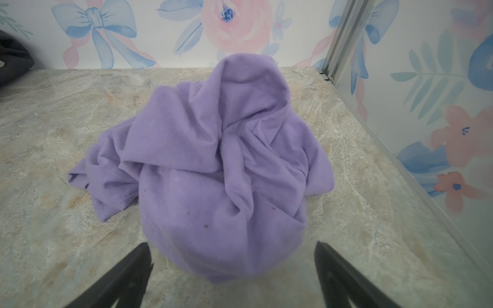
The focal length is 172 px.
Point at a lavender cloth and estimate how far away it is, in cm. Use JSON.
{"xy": [213, 159], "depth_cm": 13.6}
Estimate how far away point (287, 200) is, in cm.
13.9
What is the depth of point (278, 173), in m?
0.144
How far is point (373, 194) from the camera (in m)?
0.196
